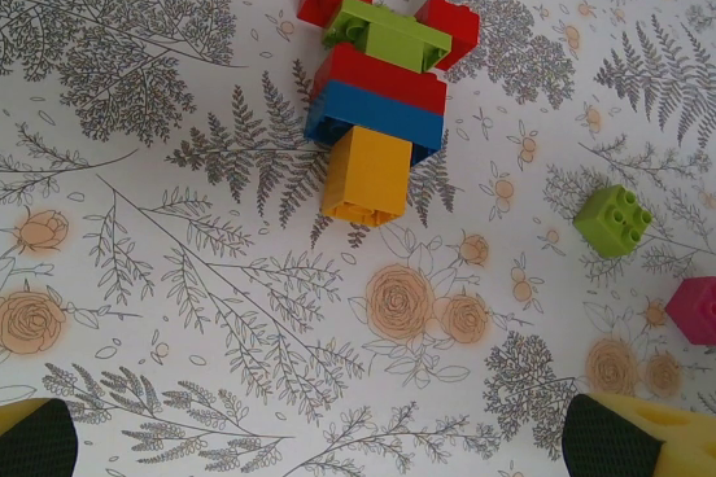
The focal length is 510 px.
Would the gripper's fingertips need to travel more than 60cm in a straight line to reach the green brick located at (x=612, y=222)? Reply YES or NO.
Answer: NO
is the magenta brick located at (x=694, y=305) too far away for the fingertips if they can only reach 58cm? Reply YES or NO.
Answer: NO
